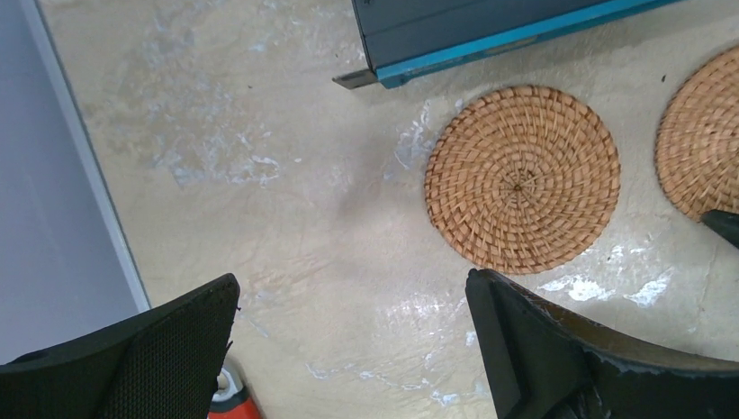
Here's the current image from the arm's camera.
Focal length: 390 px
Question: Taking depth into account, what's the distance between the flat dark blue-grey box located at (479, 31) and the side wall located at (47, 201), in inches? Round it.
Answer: around 12 in

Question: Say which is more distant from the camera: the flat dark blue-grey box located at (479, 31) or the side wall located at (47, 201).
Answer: the side wall

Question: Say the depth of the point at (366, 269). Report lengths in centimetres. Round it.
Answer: around 25 cm

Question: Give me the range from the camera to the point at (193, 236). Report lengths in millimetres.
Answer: around 261 mm

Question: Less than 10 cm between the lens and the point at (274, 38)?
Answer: no

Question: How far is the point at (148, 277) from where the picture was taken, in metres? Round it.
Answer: around 0.27 m

